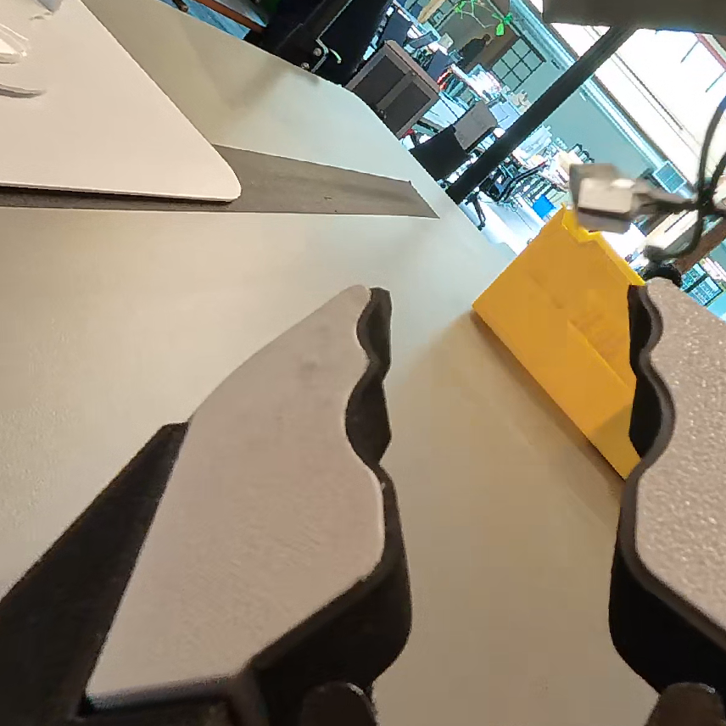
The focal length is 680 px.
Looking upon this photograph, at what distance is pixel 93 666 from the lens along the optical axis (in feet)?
0.233

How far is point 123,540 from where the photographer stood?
8.3 centimetres

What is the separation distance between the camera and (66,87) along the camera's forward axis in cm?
30.2

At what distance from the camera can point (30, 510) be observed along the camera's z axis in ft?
0.545

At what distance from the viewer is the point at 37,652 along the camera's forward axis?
7.3 cm

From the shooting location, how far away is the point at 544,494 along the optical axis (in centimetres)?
37.1

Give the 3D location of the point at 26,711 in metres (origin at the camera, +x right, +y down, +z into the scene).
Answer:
(-0.027, 0.030, 0.068)

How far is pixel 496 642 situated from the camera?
24.3 centimetres

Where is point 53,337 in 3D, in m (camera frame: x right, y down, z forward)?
(-0.077, -0.007, 0.207)

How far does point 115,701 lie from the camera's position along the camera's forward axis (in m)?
0.068

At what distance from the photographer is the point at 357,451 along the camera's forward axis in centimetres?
8.9
